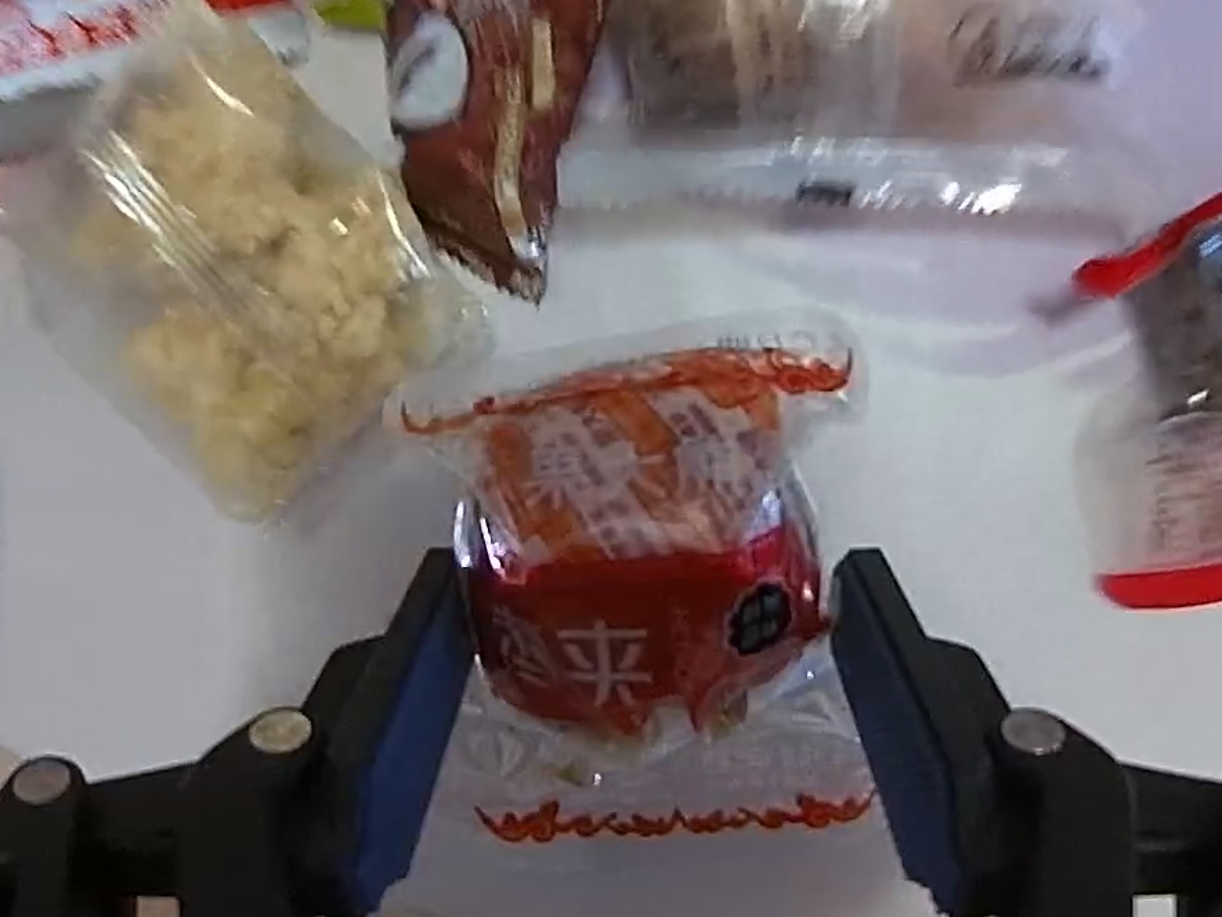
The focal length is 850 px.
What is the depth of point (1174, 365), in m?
0.138
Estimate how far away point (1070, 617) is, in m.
0.142
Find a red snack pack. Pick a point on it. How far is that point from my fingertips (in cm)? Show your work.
Where the fingertips would meet: at (659, 581), depth ≈ 12.9 cm
Red snack pack: at (637, 541), depth ≈ 9.8 cm
Forward = object depth − fingertip depth = 9.8 − 12.9 = -3.1 cm
Right of the fingertips ≈ -0.3 cm
Down from the fingertips ≈ -1.4 cm
Total distance = √(forward² + right² + down²) = √((-3.1)² + (-0.3)² + (-1.4)²) = 3.4 cm
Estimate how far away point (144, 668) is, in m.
0.161
